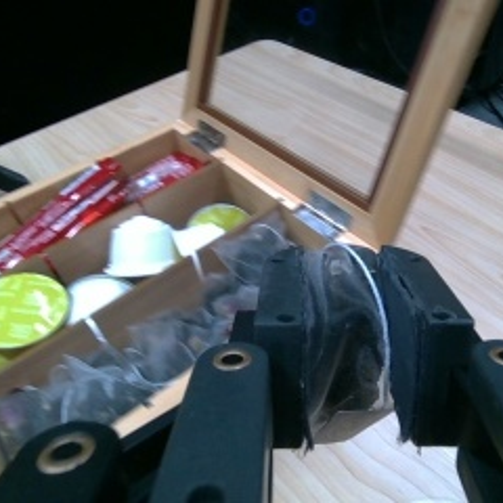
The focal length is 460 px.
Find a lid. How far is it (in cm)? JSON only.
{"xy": [15, 309], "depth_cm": 25.8}
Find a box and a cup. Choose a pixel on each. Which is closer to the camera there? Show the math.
Box: pixel (265, 172), depth ≈ 32.6 cm
Cup: pixel (141, 242), depth ≈ 29.1 cm
Depths: 29.1 < 32.6
Closer to the camera: cup
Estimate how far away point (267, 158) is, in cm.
32.4
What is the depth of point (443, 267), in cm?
35.6
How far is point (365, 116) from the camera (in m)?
0.285
